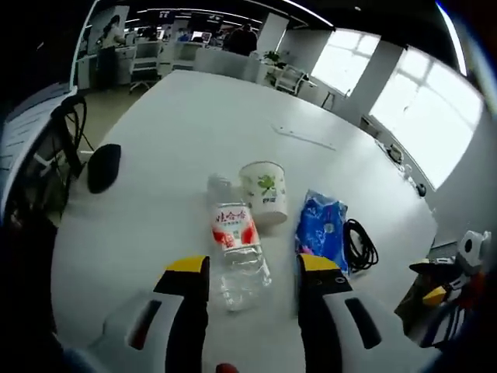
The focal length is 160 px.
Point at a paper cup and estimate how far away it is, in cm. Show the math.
Position in the image: (264, 191)
Edge pixels: (260, 161), (266, 226)
Size in the image = sqrt((266 - 260)^2 + (226 - 161)^2) = 65 px
Physical size: about 9.4 cm
Depth = focal length * physical size / size in the image = 160 * 9.4 / 65 = 23.1 cm
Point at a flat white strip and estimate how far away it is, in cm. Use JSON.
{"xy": [304, 137], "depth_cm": 51.8}
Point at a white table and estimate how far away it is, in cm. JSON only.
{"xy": [186, 132], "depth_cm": 32.8}
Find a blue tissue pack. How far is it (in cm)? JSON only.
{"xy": [321, 228], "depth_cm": 24.4}
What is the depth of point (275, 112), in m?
0.59
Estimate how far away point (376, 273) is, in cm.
24.0
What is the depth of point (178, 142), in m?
0.30
